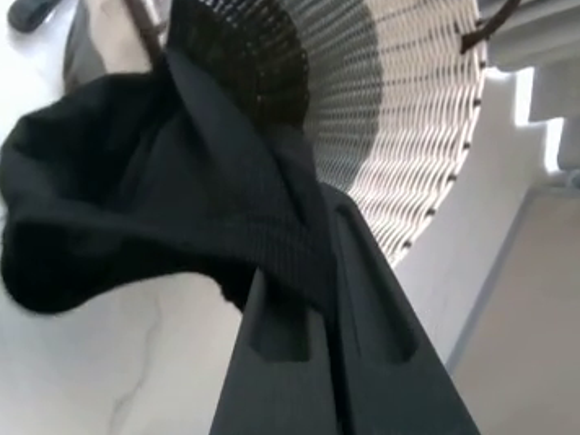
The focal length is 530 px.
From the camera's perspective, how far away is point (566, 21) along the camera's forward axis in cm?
105.0

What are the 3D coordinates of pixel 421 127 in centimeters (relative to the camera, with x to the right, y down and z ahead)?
(15.0, -10.2, 60.6)

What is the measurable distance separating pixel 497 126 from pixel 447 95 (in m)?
0.808

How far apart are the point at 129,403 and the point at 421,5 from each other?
72.1 centimetres

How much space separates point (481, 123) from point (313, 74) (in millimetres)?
653

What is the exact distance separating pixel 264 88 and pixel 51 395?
565mm

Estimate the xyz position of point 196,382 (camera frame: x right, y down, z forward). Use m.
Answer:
(-0.161, 0.285, 0.909)

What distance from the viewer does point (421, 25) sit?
0.598m

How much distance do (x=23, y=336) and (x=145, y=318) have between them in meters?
0.184

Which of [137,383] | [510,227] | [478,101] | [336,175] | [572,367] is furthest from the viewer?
[510,227]

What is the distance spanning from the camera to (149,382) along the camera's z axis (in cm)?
86.3

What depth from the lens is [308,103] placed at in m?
0.783

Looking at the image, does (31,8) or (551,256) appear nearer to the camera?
(31,8)

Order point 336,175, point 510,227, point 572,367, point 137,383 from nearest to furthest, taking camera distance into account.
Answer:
point 336,175, point 137,383, point 572,367, point 510,227

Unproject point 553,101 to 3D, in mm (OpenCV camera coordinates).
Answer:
(617, -271, 1252)

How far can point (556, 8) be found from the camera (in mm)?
1029

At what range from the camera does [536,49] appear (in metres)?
1.132

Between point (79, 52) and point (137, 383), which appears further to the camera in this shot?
point (137, 383)

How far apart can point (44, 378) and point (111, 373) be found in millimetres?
100

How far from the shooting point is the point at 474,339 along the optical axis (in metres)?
1.234

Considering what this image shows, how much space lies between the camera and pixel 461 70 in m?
0.568

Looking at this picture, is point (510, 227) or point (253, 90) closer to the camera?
point (253, 90)

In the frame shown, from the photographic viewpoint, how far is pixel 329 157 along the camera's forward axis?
717 mm
